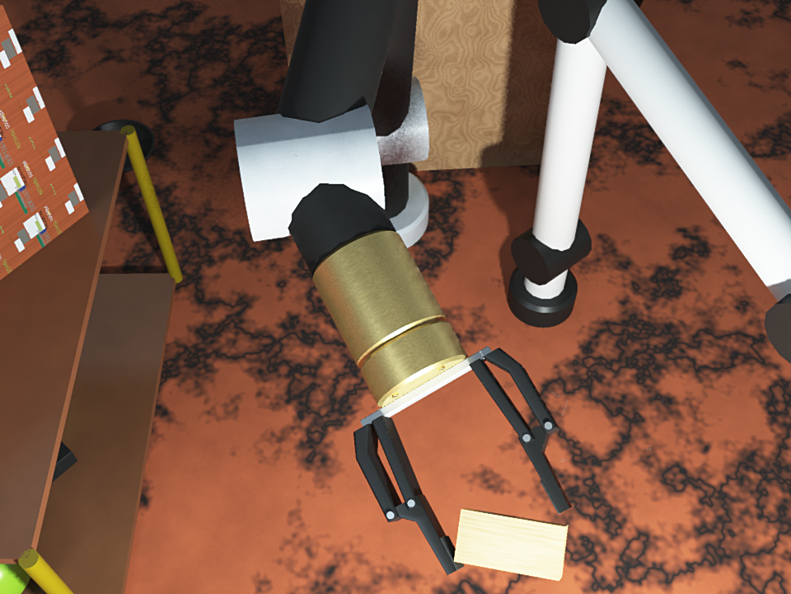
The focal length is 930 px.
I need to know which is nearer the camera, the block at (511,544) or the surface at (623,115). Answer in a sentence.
The nearer to the camera, of the block at (511,544) and the surface at (623,115), is the block at (511,544).

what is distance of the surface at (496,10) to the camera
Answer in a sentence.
The range from the camera to the surface at (496,10) is 92.1 centimeters.

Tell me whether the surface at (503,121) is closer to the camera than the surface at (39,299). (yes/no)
No

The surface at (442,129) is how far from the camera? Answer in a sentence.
Measured from the camera, the surface at (442,129) is 104.8 centimeters away.

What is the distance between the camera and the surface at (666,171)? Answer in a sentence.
Seen from the camera, the surface at (666,171) lies at a depth of 109.4 centimeters.

